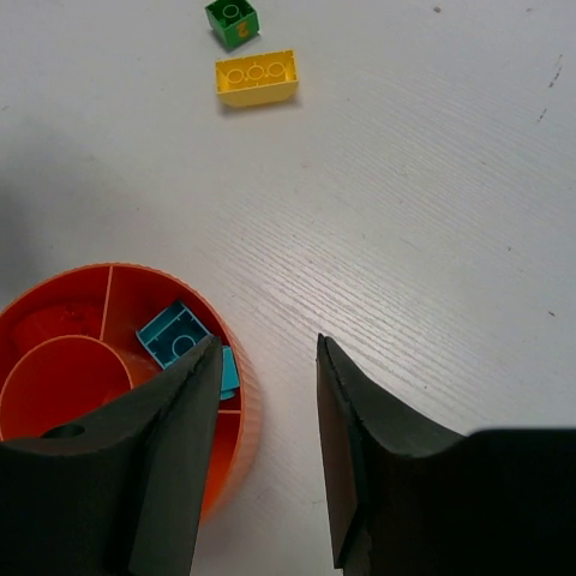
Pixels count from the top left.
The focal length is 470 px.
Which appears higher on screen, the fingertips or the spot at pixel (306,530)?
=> The fingertips.
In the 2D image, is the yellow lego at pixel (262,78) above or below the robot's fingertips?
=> Above.
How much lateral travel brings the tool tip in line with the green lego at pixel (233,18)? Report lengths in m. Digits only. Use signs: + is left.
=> 0.041
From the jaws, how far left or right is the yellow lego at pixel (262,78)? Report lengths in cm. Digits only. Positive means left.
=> 1.6
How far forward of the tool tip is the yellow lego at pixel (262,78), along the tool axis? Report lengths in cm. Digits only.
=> 27.6
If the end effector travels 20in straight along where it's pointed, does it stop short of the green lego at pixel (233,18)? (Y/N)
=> N.
